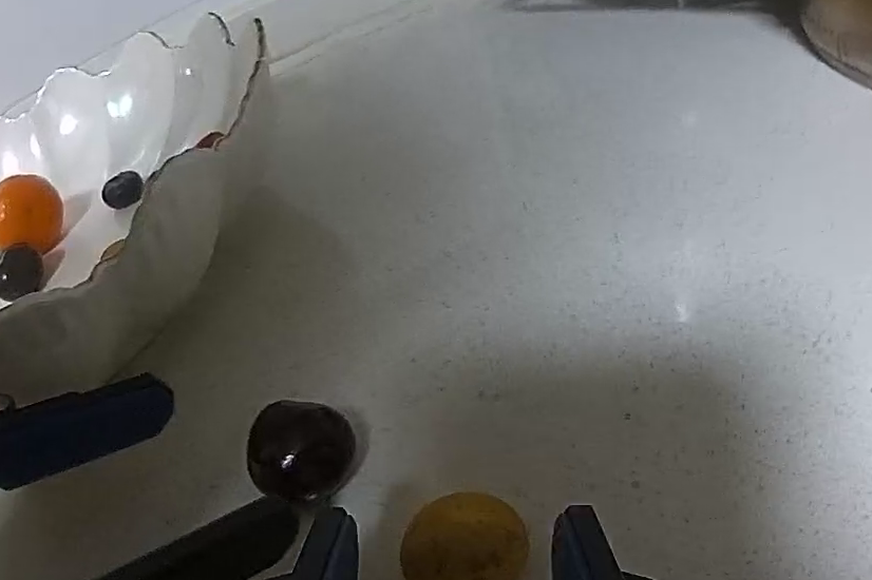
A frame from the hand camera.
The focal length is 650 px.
(1) Once the image is turned upside down by a half-turn rotation, is the brownish-yellow round fruit at (465, 544) on the right or left of the dark berry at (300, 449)?
Solution: Left
(2) Going from the top of the image toward the bottom, which do you get to later: the dark berry or the brownish-yellow round fruit at (465, 544)?
Solution: The brownish-yellow round fruit
(3) Moving the dark berry away from the photo's centre by pulling: which side is the puller on, left or right?
Solution: Left
